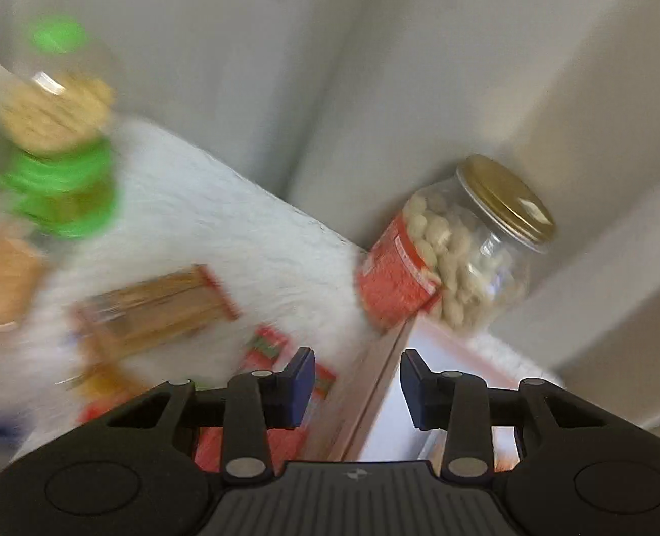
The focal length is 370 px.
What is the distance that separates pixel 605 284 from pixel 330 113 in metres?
0.281

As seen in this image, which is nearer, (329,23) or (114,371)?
(114,371)

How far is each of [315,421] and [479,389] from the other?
0.167 metres

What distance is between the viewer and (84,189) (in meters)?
0.219

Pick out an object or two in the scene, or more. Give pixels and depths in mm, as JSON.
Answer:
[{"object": "peanut jar", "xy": [453, 255], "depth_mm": 256}, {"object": "breadstick pack", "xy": [160, 305], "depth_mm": 216}]

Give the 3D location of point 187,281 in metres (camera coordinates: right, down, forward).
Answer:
(-0.091, 0.009, 0.232)

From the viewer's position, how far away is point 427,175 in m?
0.287

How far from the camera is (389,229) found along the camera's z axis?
30.1 cm

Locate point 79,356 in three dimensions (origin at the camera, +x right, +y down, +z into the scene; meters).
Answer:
(-0.154, 0.054, 0.193)

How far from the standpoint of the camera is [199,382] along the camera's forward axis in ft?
0.709

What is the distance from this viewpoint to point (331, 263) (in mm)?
316

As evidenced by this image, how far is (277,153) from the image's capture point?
348 mm

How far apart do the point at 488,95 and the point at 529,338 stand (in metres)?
0.238

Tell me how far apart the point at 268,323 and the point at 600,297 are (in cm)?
28.5

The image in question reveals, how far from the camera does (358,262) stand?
0.331 metres

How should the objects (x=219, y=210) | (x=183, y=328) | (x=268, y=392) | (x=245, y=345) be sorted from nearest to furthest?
1. (x=268, y=392)
2. (x=183, y=328)
3. (x=245, y=345)
4. (x=219, y=210)

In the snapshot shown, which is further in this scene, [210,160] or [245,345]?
[210,160]

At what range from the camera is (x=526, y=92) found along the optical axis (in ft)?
0.737
